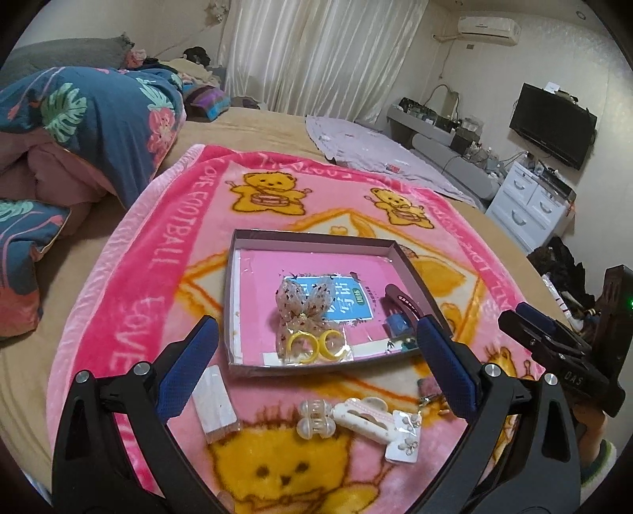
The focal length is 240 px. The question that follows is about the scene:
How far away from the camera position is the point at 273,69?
203.6cm

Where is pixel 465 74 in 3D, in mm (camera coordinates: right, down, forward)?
(1724, -2049, 1845)

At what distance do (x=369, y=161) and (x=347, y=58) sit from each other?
2.11 metres

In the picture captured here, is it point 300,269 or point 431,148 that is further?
point 431,148

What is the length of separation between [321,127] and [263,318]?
52.03 inches

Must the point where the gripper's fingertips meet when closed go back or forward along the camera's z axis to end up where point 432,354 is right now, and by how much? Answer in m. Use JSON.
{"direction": "back", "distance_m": 0.038}

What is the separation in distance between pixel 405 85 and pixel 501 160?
5.299 ft

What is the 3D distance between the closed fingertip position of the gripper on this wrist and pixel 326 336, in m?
0.16

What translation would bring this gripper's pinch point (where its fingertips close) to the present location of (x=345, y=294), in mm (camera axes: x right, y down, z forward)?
(46, 30, 235)

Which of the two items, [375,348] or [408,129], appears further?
[408,129]

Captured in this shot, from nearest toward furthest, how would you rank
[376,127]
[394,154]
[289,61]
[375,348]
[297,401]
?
[297,401] < [375,348] < [394,154] < [289,61] < [376,127]

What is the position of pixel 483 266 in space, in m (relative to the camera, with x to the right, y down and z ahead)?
(0.464, 0.040, 0.558)

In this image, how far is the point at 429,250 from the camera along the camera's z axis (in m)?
0.54

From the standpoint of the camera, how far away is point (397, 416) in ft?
0.72

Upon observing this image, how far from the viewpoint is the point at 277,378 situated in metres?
0.24

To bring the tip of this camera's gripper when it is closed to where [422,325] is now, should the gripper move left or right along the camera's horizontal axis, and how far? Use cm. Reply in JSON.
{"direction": "right", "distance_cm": 5.2}

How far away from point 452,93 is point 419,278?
293.6cm

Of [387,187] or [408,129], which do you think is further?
[408,129]

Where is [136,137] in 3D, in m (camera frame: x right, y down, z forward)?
(-0.335, -0.214, 0.326)

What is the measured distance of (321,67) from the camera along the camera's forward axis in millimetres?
2103

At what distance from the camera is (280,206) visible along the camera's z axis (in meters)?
0.52

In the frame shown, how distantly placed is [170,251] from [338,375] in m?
0.31

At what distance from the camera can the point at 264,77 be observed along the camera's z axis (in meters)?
2.08

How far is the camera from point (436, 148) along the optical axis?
6.527ft

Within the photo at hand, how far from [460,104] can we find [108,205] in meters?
3.06

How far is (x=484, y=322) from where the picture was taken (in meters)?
0.39

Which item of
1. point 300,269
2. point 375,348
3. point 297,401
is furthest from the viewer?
point 300,269
